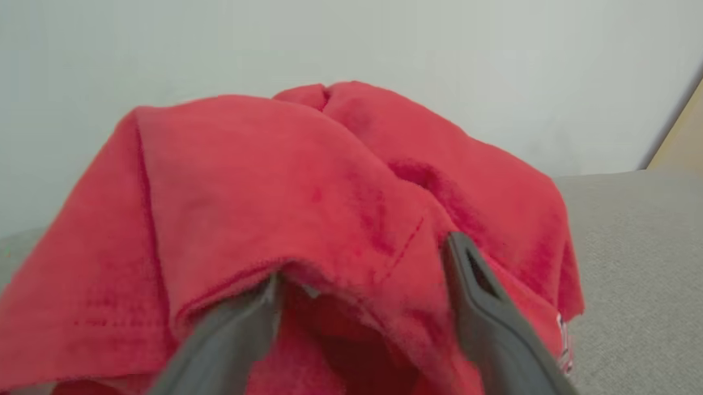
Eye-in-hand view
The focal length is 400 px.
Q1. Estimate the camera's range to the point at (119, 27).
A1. Around 0.411 m.

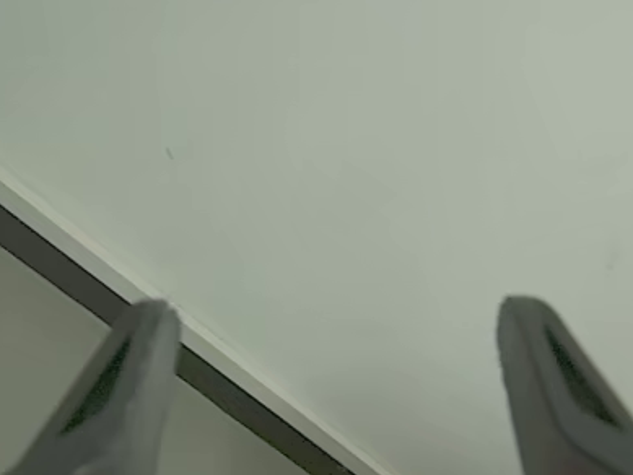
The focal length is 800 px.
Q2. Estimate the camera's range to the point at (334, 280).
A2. Around 0.781 m.

